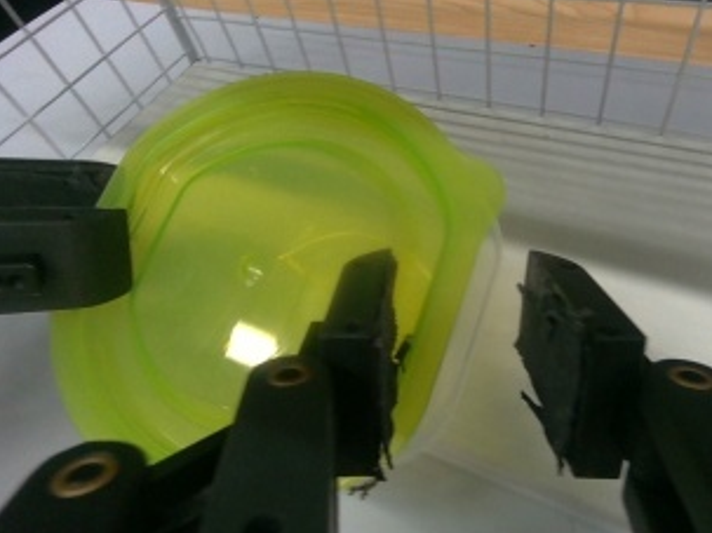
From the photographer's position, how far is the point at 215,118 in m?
0.13

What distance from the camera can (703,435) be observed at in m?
0.06

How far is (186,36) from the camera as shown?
12.36 inches

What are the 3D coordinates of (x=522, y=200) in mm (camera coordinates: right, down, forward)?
(66, -26, 198)

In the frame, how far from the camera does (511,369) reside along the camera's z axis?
0.16 metres

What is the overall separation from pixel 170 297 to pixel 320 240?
0.04 metres

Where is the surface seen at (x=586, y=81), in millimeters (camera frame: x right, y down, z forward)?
(112, -91, 239)

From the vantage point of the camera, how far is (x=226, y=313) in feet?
0.38

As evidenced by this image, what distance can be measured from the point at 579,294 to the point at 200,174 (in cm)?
9.9

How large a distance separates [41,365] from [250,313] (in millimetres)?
155

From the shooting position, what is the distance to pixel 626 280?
167 millimetres

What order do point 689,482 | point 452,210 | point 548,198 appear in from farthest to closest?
point 548,198 > point 452,210 > point 689,482

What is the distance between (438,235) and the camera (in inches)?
3.97

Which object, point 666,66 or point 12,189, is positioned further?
point 666,66

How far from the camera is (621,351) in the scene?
2.74 inches

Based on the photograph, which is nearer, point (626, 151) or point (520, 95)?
point (626, 151)

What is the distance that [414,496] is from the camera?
0.513 ft

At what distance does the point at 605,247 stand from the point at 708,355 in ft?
0.16

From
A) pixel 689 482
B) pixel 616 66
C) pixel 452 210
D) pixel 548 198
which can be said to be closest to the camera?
pixel 689 482

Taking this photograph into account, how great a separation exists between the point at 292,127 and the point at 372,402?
0.08m

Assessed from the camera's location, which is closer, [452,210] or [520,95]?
[452,210]

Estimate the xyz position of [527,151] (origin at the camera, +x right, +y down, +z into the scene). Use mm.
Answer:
(74, -50, 214)

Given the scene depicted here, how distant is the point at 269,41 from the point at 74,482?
31.5 cm
